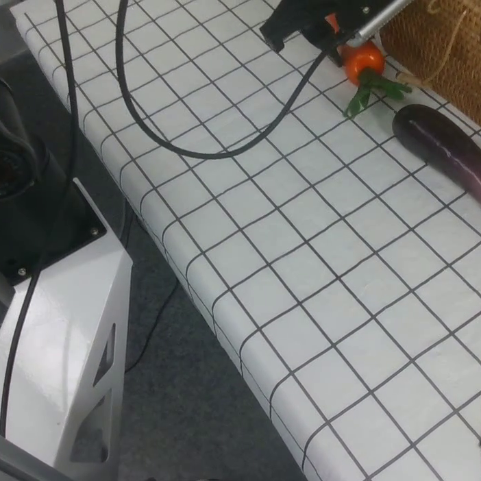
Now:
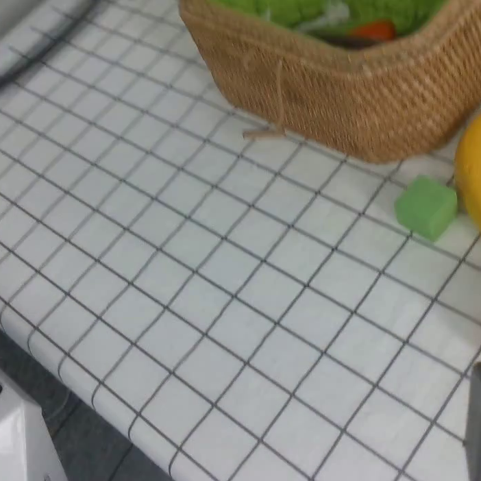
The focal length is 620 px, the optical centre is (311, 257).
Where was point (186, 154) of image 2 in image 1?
[330, 82]
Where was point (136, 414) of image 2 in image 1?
[227, 289]
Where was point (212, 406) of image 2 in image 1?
[297, 304]
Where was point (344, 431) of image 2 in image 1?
[413, 361]
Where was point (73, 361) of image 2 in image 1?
[182, 227]
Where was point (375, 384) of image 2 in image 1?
[451, 332]
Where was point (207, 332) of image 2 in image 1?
[309, 241]
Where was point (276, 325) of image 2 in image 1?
[374, 254]
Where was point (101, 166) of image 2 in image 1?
[249, 68]
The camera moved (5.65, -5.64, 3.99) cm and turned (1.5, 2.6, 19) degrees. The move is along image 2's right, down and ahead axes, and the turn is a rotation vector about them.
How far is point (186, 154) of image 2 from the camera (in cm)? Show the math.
Same point in image 1: (330, 82)
Lens distortion: small
With the camera's turn undone = (330, 82) rotated by (-1.5, -2.6, -19) degrees = (247, 107)
Disparity in x = 247 − 186 = 61 px
Pixels from centre = 247 − 311 = -64 px
Depth = (focal length × move right − pixels from centre × move ahead) ÷ disparity = (620 × 5.65 − (-64) × 3.99) ÷ 61 = (3503 − (-255.36)) ÷ 61 = 3758.36 ÷ 61 = 61.6 cm
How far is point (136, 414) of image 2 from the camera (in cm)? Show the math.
Same point in image 1: (227, 289)
Lens distortion: small
With the camera's turn undone = (227, 289) rotated by (-1.5, -2.6, -19) degrees = (216, 336)
Disparity in x = 216 − 136 = 80 px
Pixels from centre = 216 − 311 = -95 px
Depth = (focal length × move right − pixels from centre × move ahead) ÷ disparity = (620 × 5.65 − (-95) × 3.99) ÷ 80 = (3503 − (-379.05)) ÷ 80 = 3882.05 ÷ 80 = 48.5 cm
